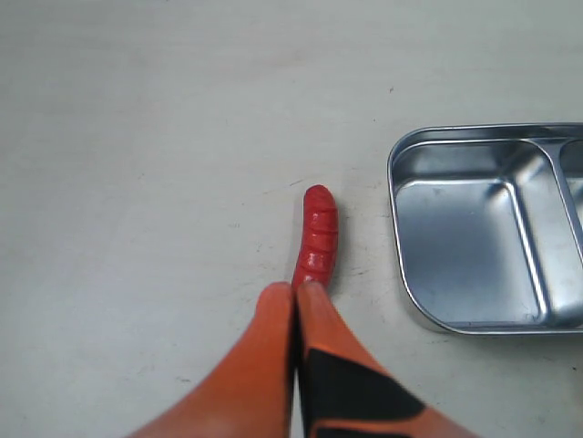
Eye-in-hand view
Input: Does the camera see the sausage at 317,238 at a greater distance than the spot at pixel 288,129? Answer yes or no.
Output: no
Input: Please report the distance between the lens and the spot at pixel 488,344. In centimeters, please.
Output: 33.0 cm from the camera.
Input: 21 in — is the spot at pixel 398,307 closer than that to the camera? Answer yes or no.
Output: yes
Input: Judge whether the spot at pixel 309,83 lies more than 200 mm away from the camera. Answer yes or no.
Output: yes
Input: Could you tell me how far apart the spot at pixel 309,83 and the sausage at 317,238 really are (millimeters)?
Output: Estimated: 171 mm.
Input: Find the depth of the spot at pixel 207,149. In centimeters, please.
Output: Estimated at 40.1 cm.
